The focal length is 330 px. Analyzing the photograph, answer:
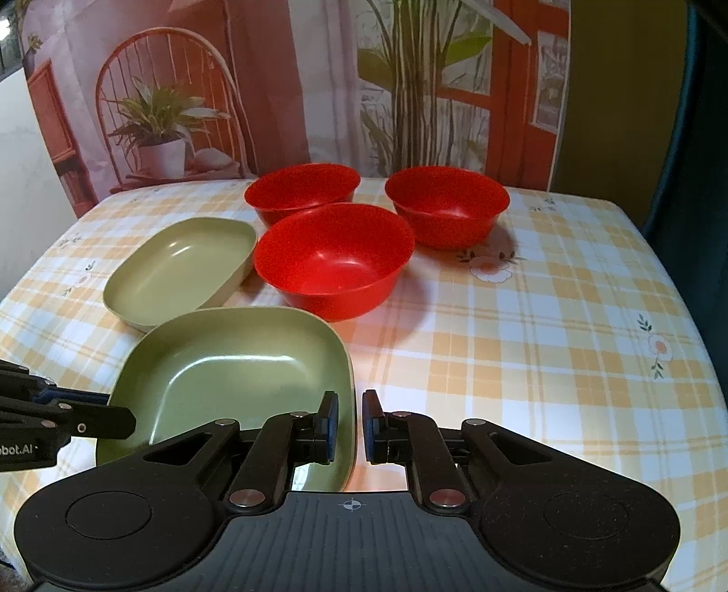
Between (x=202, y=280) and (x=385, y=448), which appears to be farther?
(x=202, y=280)

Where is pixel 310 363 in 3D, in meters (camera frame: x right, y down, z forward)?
(-0.023, 0.024, 0.199)

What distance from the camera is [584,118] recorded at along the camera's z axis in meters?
0.34

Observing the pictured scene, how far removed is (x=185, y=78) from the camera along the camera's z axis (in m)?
0.44

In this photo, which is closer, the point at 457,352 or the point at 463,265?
the point at 457,352

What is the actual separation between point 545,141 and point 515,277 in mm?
283

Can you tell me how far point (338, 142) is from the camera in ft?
1.63

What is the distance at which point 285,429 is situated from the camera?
0.09 m

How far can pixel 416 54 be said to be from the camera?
0.35m

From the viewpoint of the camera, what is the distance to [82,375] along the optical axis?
0.24 meters

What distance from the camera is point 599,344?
0.22 metres

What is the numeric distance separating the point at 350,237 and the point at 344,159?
0.30 m

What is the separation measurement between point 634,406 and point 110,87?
0.95 meters

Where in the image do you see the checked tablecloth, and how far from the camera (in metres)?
(523,364), 0.217 metres

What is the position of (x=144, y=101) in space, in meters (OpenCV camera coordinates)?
(-0.409, -0.439, 0.480)

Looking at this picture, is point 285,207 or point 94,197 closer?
point 285,207

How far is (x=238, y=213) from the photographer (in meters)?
0.40

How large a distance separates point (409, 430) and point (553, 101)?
1.638ft
